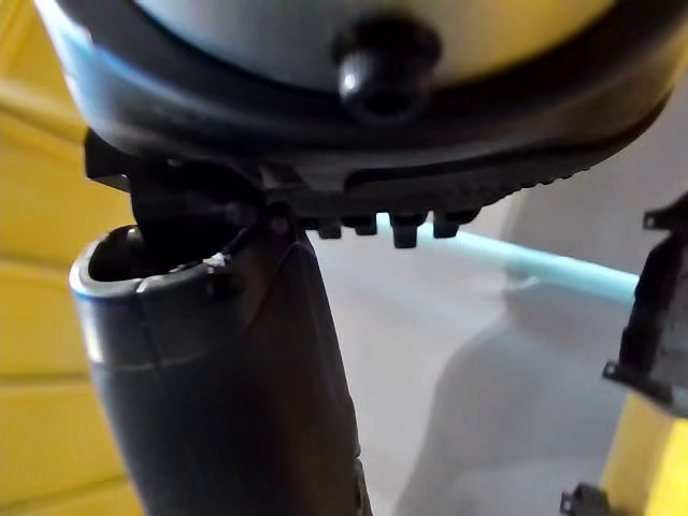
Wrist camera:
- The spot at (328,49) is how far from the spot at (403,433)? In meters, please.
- Around 0.213 meters
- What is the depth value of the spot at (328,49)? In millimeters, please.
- Around 46 millimeters
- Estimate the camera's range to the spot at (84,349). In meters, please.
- Around 0.159 meters
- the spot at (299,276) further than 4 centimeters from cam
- Yes
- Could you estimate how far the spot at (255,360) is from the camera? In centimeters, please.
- Around 6.1 centimeters
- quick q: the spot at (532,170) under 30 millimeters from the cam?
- No
